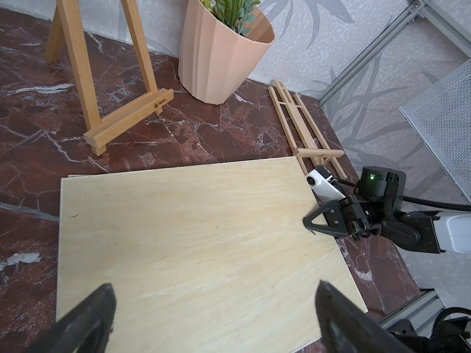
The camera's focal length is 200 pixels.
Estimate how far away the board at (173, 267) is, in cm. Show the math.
Real span ≈ 47.1 cm
Edges: (58, 278), (340, 252)
Span in pixels = sqrt((340 - 58)^2 + (278 - 252)^2) = 283 px
Distance = focal length * real span / span in pixels = 200 * 47.1 / 283 = 33.3 cm
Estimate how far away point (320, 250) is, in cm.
39.1
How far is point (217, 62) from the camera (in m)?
0.43
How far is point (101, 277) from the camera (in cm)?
26.6
